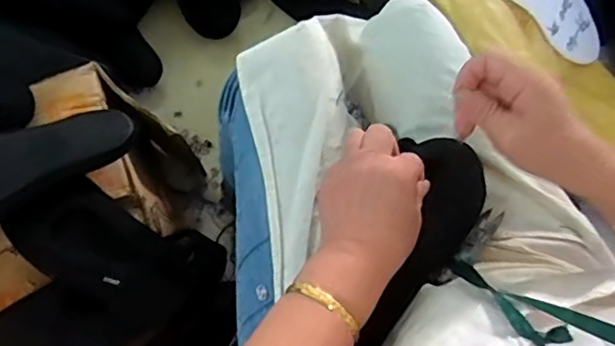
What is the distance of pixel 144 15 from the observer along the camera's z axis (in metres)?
1.03

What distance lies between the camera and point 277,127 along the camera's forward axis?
22.65 inches

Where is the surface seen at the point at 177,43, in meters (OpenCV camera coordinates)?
(-0.232, -0.232, 1.071)

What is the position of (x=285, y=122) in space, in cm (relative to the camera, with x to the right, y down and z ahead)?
(-2.1, -4.9, 57.7)

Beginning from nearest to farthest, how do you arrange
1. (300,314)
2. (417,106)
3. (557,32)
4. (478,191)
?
1. (300,314)
2. (478,191)
3. (417,106)
4. (557,32)

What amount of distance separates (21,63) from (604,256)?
0.79 meters

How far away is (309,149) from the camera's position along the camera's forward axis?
0.57 meters

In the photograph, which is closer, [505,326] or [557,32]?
[505,326]

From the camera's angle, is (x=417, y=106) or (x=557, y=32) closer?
(x=417, y=106)

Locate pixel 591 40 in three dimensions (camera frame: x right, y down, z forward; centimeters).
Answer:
(49.4, -23.0, 101.2)

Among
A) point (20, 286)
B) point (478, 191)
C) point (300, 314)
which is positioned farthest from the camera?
point (20, 286)

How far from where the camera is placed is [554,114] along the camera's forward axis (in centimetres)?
42.3

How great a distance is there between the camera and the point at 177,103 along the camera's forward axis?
1.07 meters

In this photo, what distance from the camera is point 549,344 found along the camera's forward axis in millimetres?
319

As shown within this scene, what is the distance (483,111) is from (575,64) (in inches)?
25.40

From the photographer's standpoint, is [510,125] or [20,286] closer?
[510,125]

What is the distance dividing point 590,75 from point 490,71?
0.66 metres

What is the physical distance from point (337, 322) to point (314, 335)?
0.02 meters

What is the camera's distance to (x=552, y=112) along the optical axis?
16.66 inches

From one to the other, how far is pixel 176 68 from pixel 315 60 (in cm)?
54.4

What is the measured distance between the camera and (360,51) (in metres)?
0.64

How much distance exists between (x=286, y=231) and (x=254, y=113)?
0.12 meters

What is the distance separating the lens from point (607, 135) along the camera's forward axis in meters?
0.93
